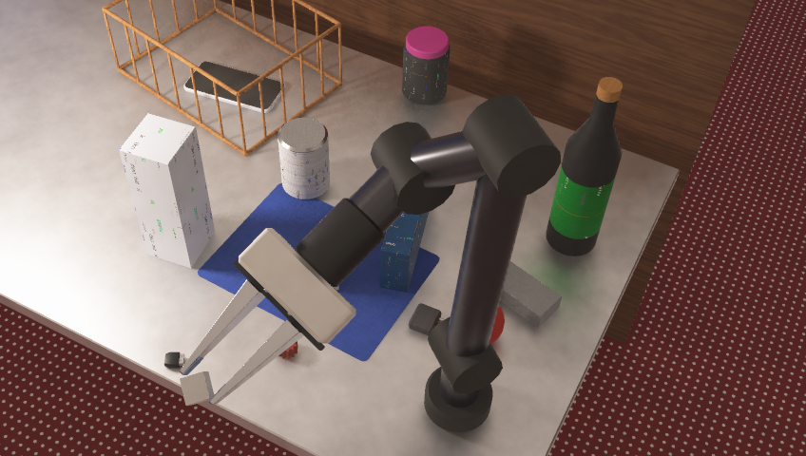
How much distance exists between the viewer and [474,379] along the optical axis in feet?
3.711

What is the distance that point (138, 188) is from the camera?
127.0cm

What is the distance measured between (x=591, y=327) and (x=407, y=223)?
0.969 ft

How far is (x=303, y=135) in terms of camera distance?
4.589 ft

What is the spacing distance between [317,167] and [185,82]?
0.356 metres

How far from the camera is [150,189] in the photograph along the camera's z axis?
49.68 inches

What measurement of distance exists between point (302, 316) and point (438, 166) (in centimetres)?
20.3

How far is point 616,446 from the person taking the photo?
1.964m

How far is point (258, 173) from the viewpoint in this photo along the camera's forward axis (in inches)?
58.99

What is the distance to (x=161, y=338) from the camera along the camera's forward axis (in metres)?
1.293

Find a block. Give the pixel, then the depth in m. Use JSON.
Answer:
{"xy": [197, 388], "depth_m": 0.960}

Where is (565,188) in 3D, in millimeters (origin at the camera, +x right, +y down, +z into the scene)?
(225, -55, 1324)

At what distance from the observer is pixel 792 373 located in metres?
2.093

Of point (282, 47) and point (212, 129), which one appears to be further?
point (282, 47)

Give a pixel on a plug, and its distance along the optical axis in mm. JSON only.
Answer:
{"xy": [174, 360], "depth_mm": 1260}

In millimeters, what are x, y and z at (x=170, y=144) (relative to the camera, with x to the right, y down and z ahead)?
(-300, -108, 1230)

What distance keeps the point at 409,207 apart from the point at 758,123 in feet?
6.307

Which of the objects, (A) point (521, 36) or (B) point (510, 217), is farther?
(A) point (521, 36)

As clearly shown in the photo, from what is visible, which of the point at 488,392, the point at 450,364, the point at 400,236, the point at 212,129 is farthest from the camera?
the point at 212,129
